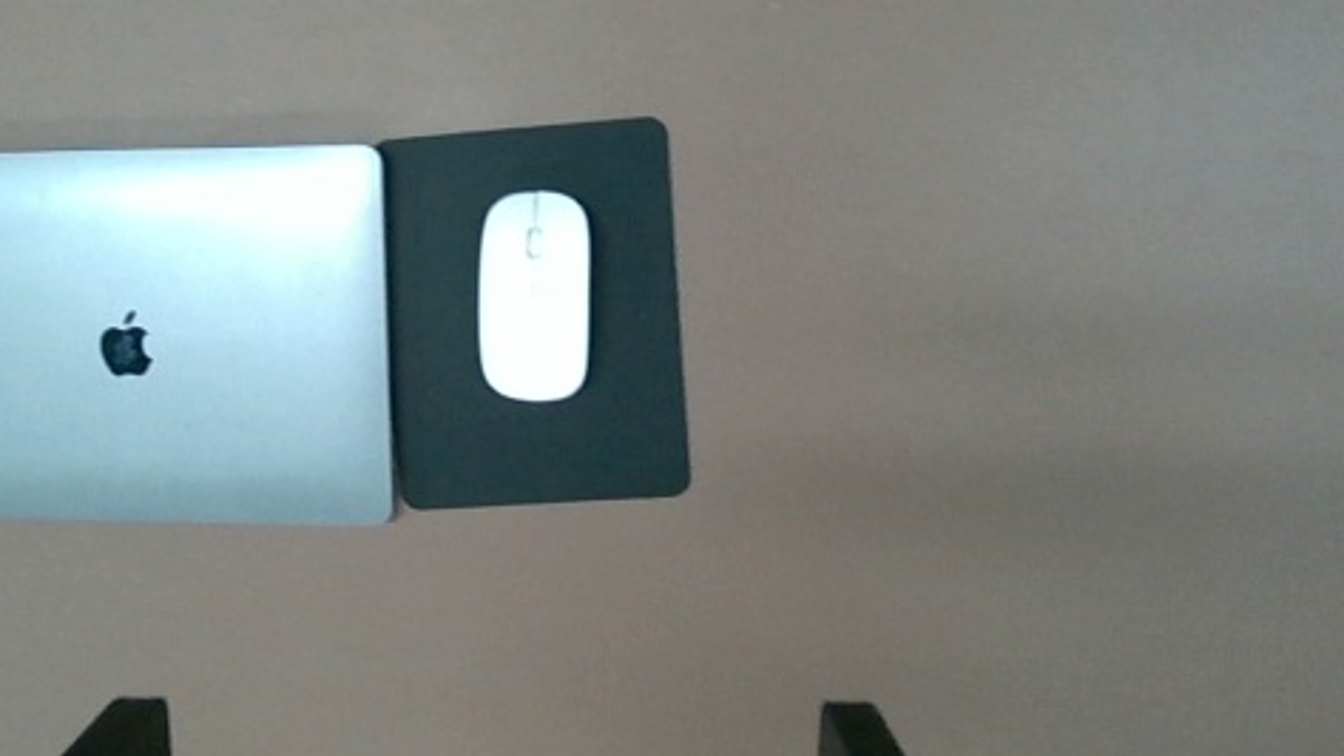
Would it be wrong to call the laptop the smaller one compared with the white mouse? Yes.
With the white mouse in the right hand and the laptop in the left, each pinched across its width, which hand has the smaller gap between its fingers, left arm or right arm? Right arm.
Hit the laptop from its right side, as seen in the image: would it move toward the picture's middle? No.
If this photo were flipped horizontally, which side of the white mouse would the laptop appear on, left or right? Right.
